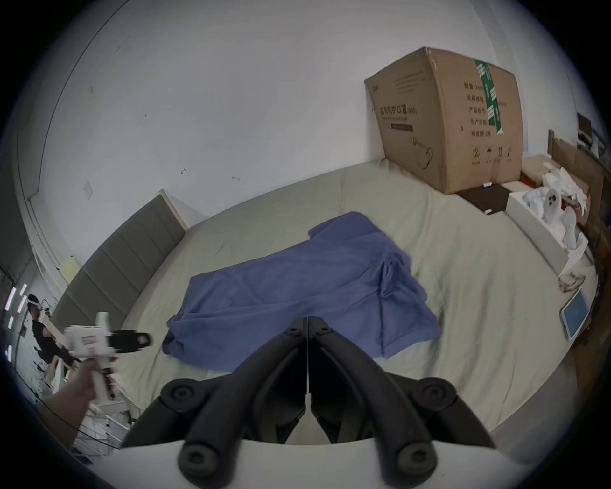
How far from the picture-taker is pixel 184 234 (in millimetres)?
1172

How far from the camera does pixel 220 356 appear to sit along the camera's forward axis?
0.303 meters

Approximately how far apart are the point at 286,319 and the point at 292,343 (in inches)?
10.75

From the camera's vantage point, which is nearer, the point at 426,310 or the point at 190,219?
the point at 426,310

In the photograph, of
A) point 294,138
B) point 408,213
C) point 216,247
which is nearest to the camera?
point 408,213

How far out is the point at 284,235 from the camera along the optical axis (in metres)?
0.597

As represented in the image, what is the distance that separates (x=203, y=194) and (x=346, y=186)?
950 millimetres

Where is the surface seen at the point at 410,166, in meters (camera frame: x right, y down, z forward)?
(0.476, -0.353, 0.684)

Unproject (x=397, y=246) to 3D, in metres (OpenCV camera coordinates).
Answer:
(0.216, 0.004, 0.389)

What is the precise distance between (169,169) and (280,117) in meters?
0.842

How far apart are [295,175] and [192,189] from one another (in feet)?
2.389

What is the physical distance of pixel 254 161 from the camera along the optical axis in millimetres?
982

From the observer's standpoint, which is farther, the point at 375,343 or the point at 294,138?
the point at 294,138

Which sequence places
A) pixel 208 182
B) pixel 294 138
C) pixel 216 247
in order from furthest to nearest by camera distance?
pixel 208 182 > pixel 294 138 > pixel 216 247

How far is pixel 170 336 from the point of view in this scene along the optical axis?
374 millimetres

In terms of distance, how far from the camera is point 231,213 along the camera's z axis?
3.363 feet

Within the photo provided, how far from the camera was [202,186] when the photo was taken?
3.458ft

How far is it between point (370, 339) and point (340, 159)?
985 mm

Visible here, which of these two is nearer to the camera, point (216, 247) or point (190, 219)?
point (216, 247)

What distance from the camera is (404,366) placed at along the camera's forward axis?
7.98 inches

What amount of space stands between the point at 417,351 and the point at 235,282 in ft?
1.513

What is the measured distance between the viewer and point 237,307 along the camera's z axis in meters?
0.401

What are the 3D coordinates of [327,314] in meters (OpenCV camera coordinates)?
(0.041, 0.126, 0.311)
